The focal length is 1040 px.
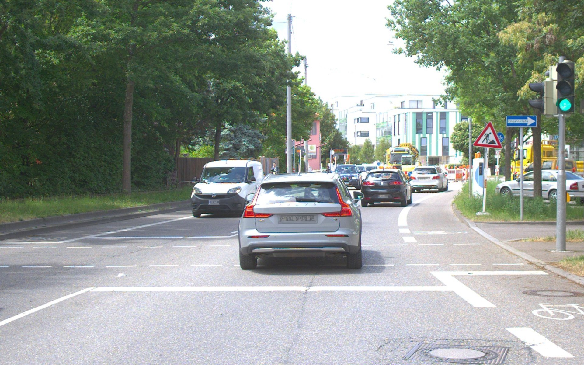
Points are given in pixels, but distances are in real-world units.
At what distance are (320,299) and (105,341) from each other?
11.1ft

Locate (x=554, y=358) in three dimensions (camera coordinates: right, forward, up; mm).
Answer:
(2138, 8419, -1444)

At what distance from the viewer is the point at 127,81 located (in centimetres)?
4216

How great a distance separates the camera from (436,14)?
2974 cm

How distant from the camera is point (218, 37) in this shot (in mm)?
38288

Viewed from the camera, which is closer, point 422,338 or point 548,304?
point 422,338

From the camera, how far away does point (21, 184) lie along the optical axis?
3864cm

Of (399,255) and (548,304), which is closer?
(548,304)

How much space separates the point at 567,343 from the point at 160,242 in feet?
45.0

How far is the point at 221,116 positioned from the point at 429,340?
40791 millimetres

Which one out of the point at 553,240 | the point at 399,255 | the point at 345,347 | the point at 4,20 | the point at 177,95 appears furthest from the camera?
the point at 177,95

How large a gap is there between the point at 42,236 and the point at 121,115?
75.2 feet

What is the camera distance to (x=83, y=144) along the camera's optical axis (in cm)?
4235

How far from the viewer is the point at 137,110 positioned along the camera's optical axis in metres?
38.4

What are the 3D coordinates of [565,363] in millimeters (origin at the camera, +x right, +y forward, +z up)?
(2170, 8196, -1446)

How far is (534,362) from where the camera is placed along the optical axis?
8281 millimetres

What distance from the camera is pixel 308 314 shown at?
11082 millimetres

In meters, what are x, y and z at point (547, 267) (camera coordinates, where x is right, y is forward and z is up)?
(3.91, 15.86, -1.35)

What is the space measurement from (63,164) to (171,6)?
27.3 feet

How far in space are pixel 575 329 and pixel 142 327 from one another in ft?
13.7

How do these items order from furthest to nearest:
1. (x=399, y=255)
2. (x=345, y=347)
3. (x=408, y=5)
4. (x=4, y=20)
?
(x=408, y=5), (x=4, y=20), (x=399, y=255), (x=345, y=347)

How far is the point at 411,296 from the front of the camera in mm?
12443

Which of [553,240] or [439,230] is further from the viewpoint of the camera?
[439,230]
